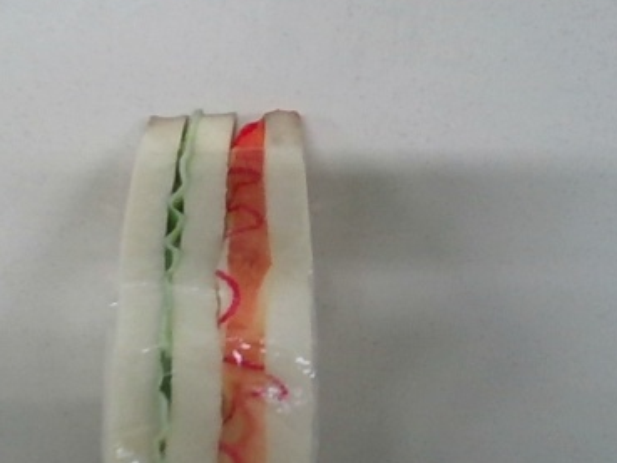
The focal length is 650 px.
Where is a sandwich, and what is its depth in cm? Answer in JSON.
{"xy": [211, 395], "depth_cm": 14.1}
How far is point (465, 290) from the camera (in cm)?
21.9
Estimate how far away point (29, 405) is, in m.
0.232
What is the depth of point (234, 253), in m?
0.154
